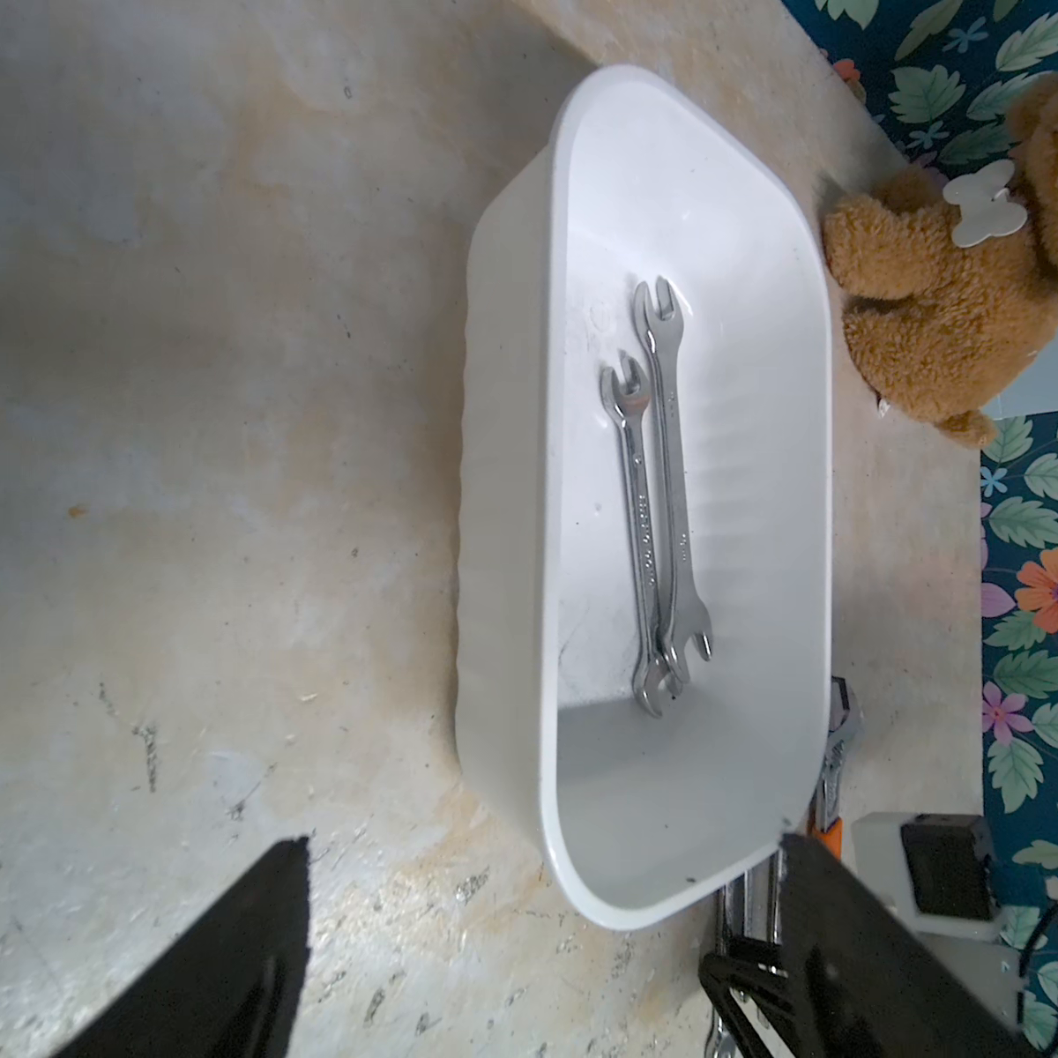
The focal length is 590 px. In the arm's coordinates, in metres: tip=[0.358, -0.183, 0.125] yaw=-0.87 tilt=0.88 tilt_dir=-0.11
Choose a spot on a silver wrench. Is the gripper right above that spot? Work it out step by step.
Silver wrench: pixel (658, 321)
Going straight down, the gripper lands at: (322, 736)
Error right in the picture ~ 0.137 m
Error up in the picture ~ 0.154 m
Picture right, in the arm's axes = (cos(yaw), sin(yaw)) = (cos(-0.87), sin(-0.87)) = (0.645, -0.764)
Picture up, in the arm's axes = (-sin(yaw), cos(yaw)) = (0.764, 0.645)
Move = error right * picture right + error up * picture up = 0.137 * (0.645, -0.764) + 0.154 * (0.764, 0.645) = (0.206, -0.005) m
New position = tip + move = (0.358, -0.183) + (0.206, -0.005) = (0.564, -0.188) m
Distance to move = sqrt(0.206**2 + (-0.005)**2) = 0.206 m
Lined up (within 0.02 m)? 0.206 >= 0.02, so no
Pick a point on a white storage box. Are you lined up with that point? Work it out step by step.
White storage box: pixel (651, 806)
Going straight down, the gripper lands at: (322, 736)
Error right in the picture ~ 0.115 m
Error up in the picture ~ -0.037 m
Picture right, in the arm's axes = (cos(yaw), sin(yaw)) = (cos(-0.87), sin(-0.87)) = (0.645, -0.764)
Picture up, in the arm's axes = (-sin(yaw), cos(yaw)) = (0.764, 0.645)
Move = error right * picture right + error up * picture up = 0.115 * (0.645, -0.764) + (-0.037) * (0.764, 0.645) = (0.046, -0.112) m
New position = tip + move = (0.358, -0.183) + (0.046, -0.112) = (0.404, -0.295) m
Distance to move = sqrt(0.046**2 + (-0.112)**2) = 0.121 m
Lined up (within 0.02 m)? 0.121 >= 0.02, so no
